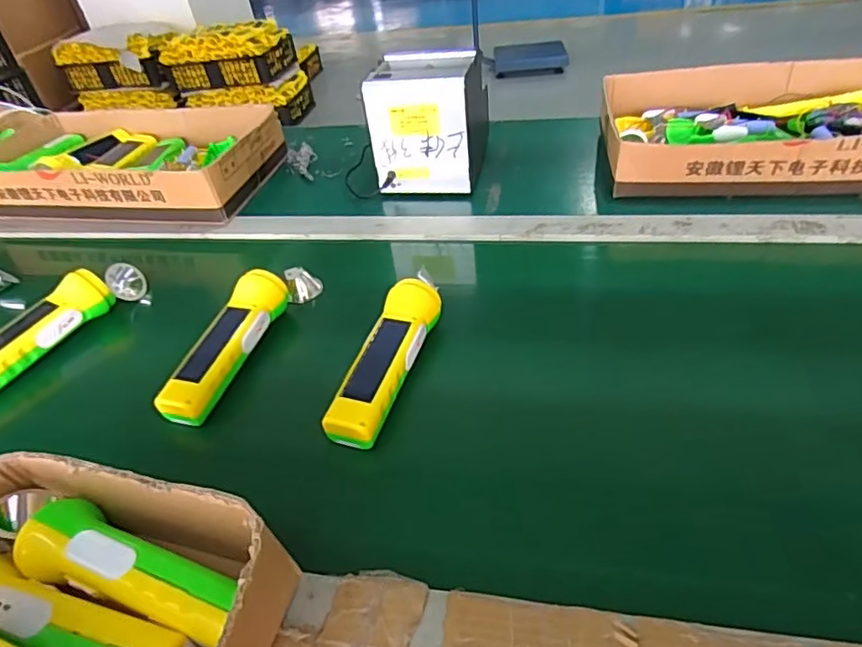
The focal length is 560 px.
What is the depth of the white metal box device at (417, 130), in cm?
72.6
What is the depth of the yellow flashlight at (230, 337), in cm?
53.0
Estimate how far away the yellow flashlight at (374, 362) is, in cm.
48.9
